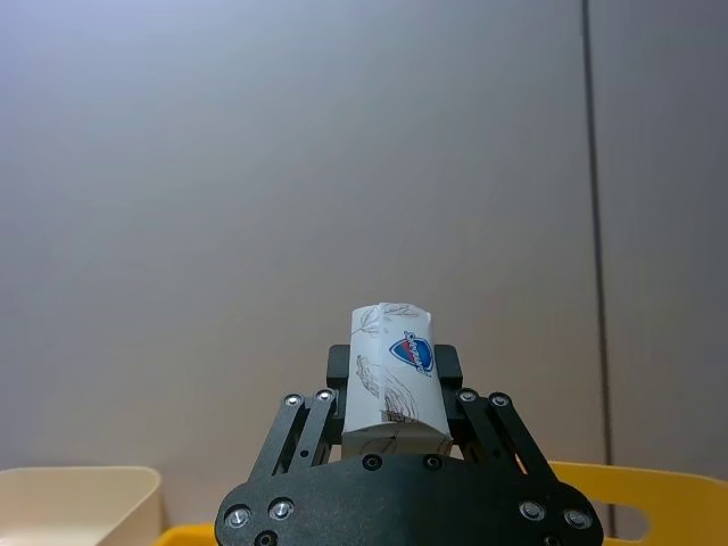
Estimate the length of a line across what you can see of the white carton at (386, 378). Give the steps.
True size: about 3.1 cm
Edges: (348, 380), (438, 377)
Size in pixels = sqrt((438 - 348)^2 + (380 - 377)^2) = 90 px
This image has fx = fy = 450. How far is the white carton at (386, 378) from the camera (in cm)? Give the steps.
Depth = focal length * true size / size in pixels = 450 * 3.1 / 90 = 15.5 cm
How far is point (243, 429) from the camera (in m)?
0.47
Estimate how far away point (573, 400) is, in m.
0.41
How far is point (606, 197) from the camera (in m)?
0.39
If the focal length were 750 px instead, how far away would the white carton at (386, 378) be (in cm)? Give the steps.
Depth = focal length * true size / size in pixels = 750 * 3.1 / 90 = 25.8 cm
